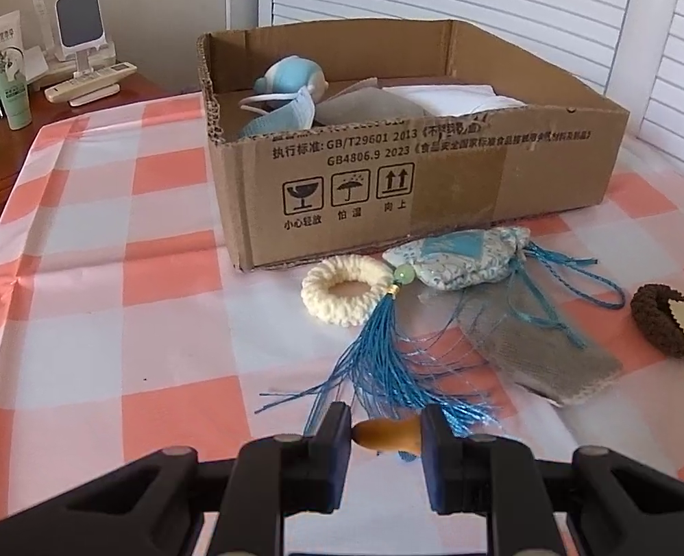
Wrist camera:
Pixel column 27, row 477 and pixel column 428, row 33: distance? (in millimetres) 475
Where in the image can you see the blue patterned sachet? column 462, row 262
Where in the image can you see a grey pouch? column 537, row 348
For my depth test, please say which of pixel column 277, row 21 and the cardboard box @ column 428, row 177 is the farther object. pixel column 277, row 21
